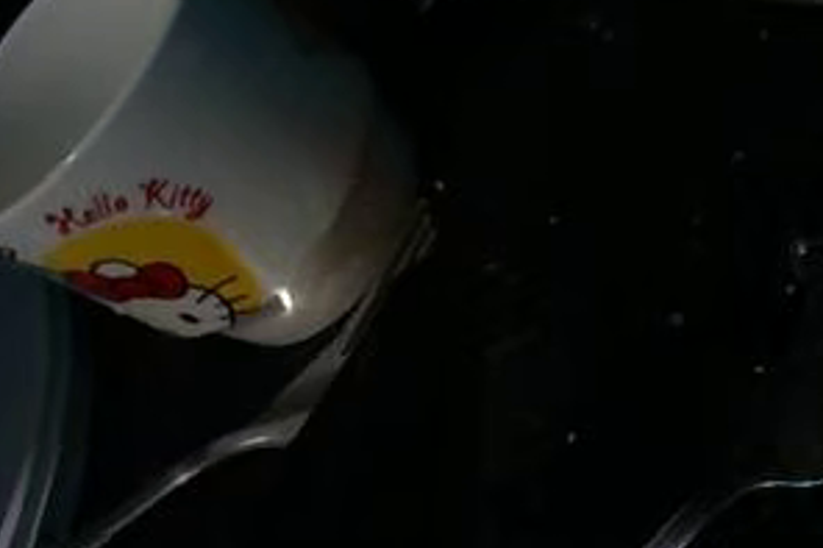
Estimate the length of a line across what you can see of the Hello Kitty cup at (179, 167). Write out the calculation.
Physical size: about 7.8 cm
Endpoints: (72, 292), (305, 22)
Apparent size = sqrt((305 - 72)^2 + (292 - 22)^2) = 357 px
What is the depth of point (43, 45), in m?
0.281
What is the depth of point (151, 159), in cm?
22.4
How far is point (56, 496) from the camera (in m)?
0.295
